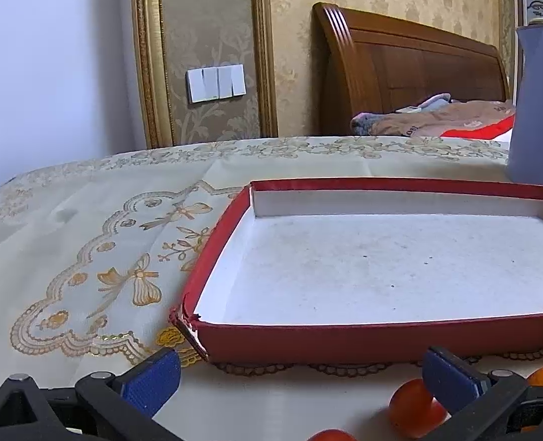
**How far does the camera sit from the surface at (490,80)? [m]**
Roughly 1.980 metres.

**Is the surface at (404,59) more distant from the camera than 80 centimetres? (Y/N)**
Y.

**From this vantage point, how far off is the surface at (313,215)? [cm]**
Roughly 34.2 centimetres.

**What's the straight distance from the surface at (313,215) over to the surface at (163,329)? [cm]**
Roughly 17.6 centimetres.

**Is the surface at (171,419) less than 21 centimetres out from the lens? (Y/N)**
Y.

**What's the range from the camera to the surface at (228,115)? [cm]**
Roughly 102.3 centimetres.

